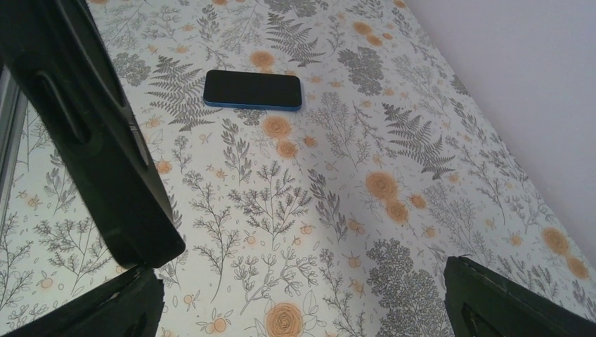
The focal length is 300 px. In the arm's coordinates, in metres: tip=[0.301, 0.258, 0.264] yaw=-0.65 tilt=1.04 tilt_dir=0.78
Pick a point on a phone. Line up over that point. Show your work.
Phone: at (253, 90)
Spot straight below the gripper: below the picture
Gap right in the picture ~ -0.030 m
Gap up in the picture ~ 0.333 m
Picture right, in the arm's axes = (cos(yaw), sin(yaw)) = (cos(-0.65), sin(-0.65)) = (0.796, -0.605)
Picture up, in the arm's axes = (-sin(yaw), cos(yaw)) = (0.605, 0.796)
Move = gap right * picture right + gap up * picture up = -0.030 * (0.796, -0.605) + 0.333 * (0.605, 0.796) = (0.178, 0.283) m
Goal = tip + move = (0.301, 0.258) + (0.178, 0.283) = (0.479, 0.541) m
Length of the move = sqrt(0.178**2 + 0.283**2) = 0.334 m
Lined up before moving (within 0.02 m)? 0.334 >= 0.02, so no
